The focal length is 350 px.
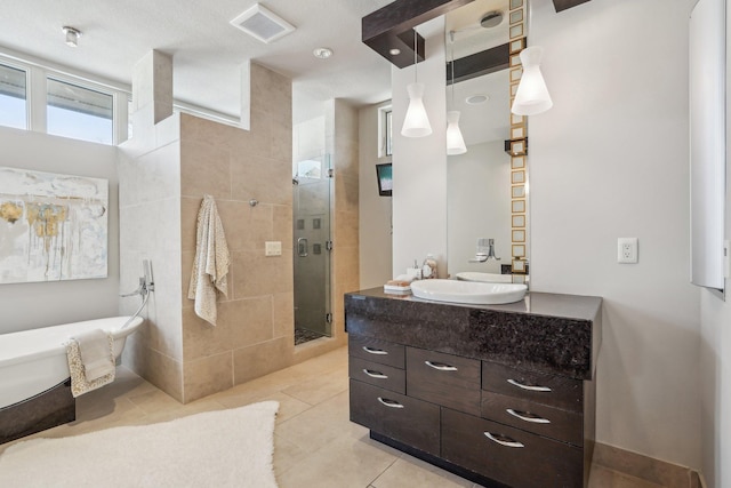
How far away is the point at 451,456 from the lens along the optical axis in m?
1.71

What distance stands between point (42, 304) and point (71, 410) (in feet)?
3.75

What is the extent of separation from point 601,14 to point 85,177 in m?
4.07

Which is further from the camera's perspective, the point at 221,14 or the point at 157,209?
the point at 157,209

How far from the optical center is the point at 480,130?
2.24 metres

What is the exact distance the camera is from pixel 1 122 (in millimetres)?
2840

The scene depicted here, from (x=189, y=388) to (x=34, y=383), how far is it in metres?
0.90

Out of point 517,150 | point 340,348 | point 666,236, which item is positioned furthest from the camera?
point 340,348

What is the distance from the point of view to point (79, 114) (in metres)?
3.27

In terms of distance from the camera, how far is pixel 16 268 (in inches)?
111

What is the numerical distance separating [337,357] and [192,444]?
177 cm

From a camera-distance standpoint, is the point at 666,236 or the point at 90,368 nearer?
the point at 666,236

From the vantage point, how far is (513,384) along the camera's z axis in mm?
1521

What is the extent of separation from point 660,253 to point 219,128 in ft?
9.93

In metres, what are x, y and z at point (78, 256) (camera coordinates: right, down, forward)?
(-2.57, 0.11, 3.11)

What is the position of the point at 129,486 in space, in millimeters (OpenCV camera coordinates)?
(-1166, 1197, 1718)

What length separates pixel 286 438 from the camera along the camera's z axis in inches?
84.5

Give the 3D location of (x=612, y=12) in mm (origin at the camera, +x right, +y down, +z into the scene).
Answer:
(1281, -1202, 1801)

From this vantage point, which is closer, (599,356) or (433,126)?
(599,356)

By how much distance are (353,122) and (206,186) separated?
2.00 metres

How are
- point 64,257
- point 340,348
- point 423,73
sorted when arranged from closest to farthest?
point 423,73
point 64,257
point 340,348

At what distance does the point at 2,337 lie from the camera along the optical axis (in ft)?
8.59

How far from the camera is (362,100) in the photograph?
3.92 metres
